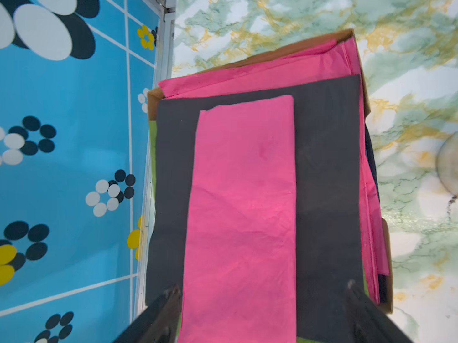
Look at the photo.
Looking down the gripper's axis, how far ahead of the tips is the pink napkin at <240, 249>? ~7.9 centimetres.
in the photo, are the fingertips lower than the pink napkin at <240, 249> Yes.
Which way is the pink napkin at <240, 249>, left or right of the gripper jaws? Left.
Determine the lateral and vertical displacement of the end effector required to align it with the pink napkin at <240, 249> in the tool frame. Left: 1.6 centimetres, then down: 5.4 centimetres.
